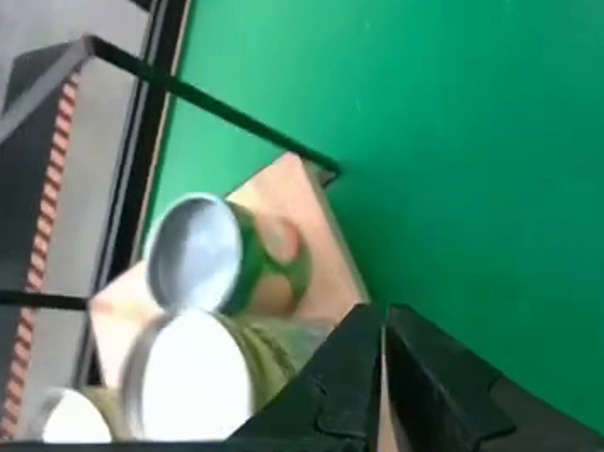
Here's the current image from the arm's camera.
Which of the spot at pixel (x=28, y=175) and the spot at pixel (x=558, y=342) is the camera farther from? the spot at pixel (x=28, y=175)
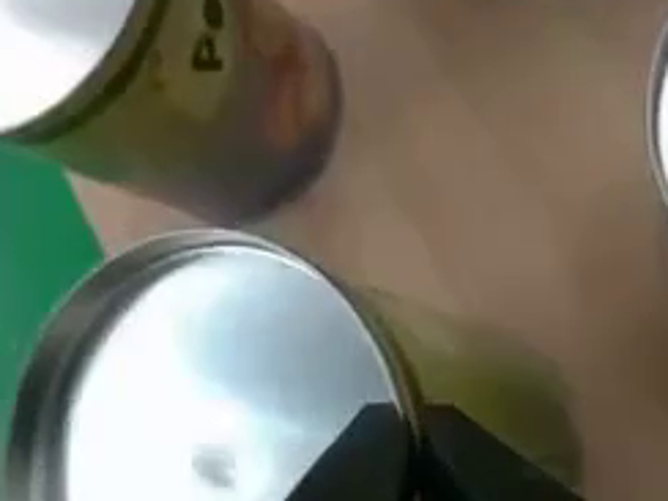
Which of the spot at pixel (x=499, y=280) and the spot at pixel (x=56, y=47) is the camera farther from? the spot at pixel (x=499, y=280)
